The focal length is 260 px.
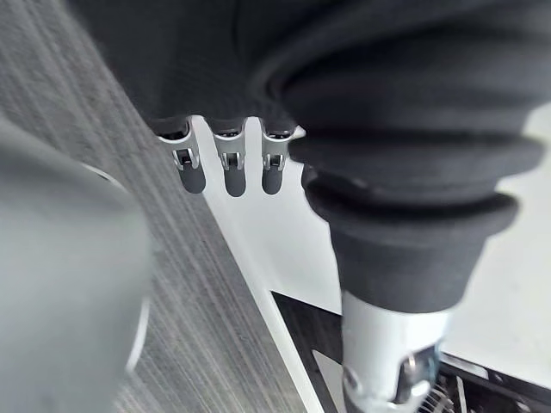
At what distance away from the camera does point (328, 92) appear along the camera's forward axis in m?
0.058

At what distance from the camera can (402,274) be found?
0.067 metres

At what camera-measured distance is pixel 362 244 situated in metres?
0.067

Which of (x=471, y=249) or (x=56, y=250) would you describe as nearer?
(x=471, y=249)

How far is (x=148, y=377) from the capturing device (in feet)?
2.013

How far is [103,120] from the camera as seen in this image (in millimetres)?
570

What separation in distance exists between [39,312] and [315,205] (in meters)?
0.121

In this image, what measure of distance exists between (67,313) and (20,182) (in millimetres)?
68

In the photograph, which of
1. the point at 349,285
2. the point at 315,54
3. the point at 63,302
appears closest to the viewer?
the point at 315,54

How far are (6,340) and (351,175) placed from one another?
0.129 meters

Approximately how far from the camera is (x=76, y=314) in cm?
13.2

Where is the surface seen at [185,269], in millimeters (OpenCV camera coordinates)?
(-244, 138, 653)

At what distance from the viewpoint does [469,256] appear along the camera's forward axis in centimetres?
6.6

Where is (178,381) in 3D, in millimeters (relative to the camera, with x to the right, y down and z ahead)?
(-259, 414, 649)

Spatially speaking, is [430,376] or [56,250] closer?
[430,376]

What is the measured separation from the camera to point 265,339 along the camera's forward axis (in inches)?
29.90

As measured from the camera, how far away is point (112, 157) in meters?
0.578

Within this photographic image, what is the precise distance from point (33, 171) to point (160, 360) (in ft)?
2.062

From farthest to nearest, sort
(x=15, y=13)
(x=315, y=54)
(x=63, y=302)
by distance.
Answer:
(x=15, y=13) > (x=63, y=302) > (x=315, y=54)

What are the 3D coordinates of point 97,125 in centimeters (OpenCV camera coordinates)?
(-40.2, -19.5, 56.7)

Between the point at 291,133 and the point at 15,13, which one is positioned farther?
the point at 15,13

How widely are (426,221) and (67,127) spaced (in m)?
0.714

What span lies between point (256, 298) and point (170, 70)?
73.4cm
